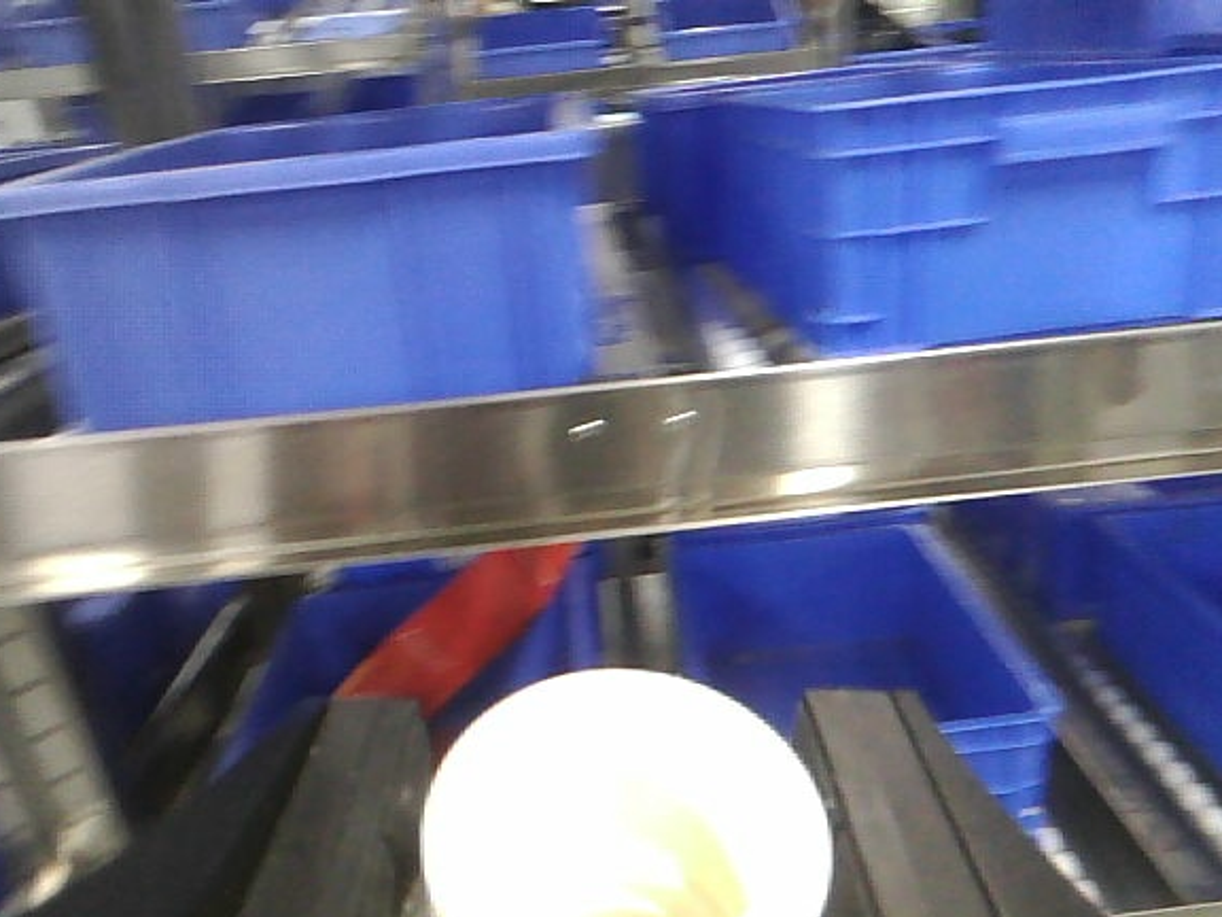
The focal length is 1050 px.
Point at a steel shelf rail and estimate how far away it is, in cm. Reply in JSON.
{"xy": [71, 514], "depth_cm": 64.6}
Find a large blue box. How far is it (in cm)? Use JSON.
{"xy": [951, 202], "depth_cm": 64.9}
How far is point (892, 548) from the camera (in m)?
1.277
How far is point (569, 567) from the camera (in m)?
1.144
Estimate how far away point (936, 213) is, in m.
0.652
